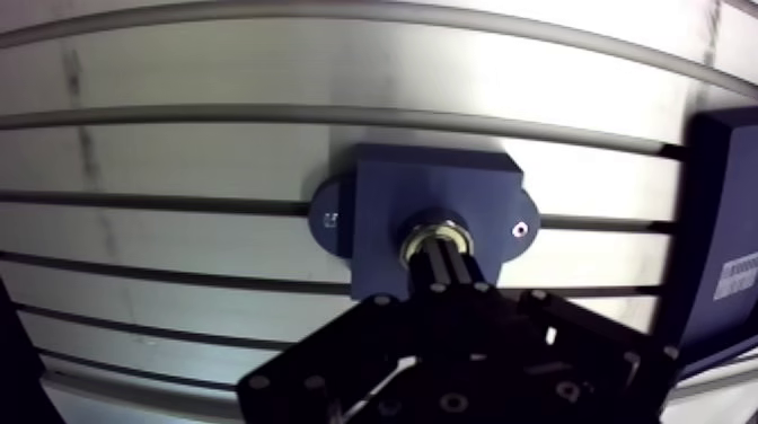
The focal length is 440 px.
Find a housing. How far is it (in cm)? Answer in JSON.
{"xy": [384, 203], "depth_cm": 19.0}
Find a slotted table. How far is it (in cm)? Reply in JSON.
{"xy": [170, 148], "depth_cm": 20.2}
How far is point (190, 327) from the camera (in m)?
0.26
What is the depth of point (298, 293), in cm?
24.6
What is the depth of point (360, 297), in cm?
21.3
